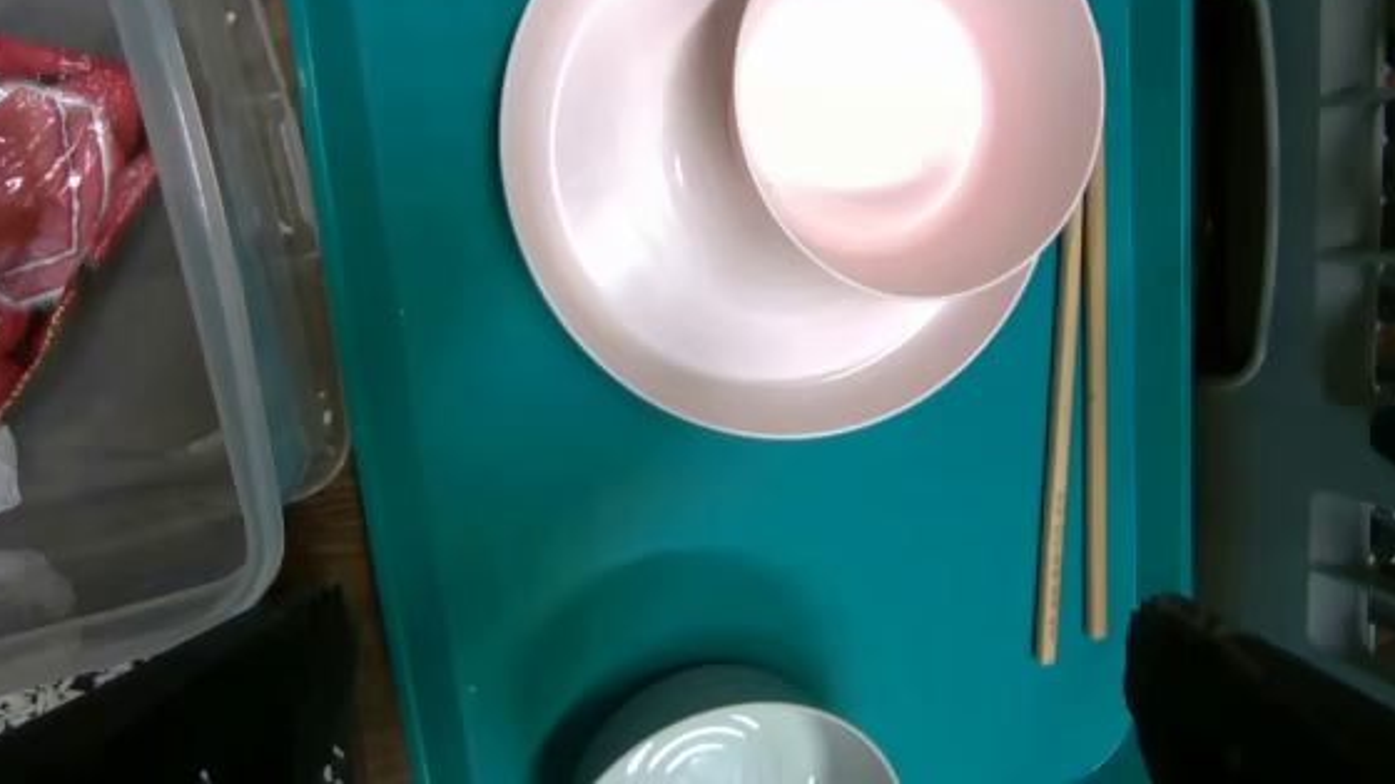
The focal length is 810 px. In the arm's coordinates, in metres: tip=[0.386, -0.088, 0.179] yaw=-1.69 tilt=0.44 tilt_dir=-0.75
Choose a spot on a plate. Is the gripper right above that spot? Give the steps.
Plate: at (773, 352)
Where the gripper would land: (596, 382)
Offset right in the picture ≈ 0.059 m
Offset up in the picture ≈ 0.010 m
Picture right, in the arm's axes = (cos(yaw), sin(yaw)) = (cos(-1.69), sin(-1.69)) = (-0.119, -0.993)
Picture up, in the arm's axes = (-sin(yaw), cos(yaw)) = (0.993, -0.119)
Move = offset right × picture right + offset up × picture up = 0.059 × (-0.119, -0.993) + 0.010 × (0.993, -0.119) = (0.003, -0.060) m
Target = tip + move = (0.386, -0.088) + (0.003, -0.060) = (0.389, -0.148) m
Distance to move = √(0.003² + (-0.060)²) = 0.060 m
Lined up (within 0.02 m)? 0.060 ≥ 0.02, so no
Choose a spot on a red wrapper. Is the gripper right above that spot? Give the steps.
Red wrapper: at (48, 160)
Where the gripper would land: (596, 382)
Offset right in the picture ≈ -0.141 m
Offset up in the picture ≈ 0.066 m
Picture right, in the arm's axes = (cos(yaw), sin(yaw)) = (cos(-1.69), sin(-1.69)) = (-0.119, -0.993)
Picture up, in the arm's axes = (-sin(yaw), cos(yaw)) = (0.993, -0.119)
Move = offset right × picture right + offset up × picture up = -0.141 × (-0.119, -0.993) + 0.066 × (0.993, -0.119) = (0.082, 0.132) m
Target = tip + move = (0.386, -0.088) + (0.082, 0.132) = (0.468, 0.044) m
Distance to move = √(0.082² + 0.132²) = 0.155 m
Lined up (within 0.02 m)? 0.155 ≥ 0.02, so no
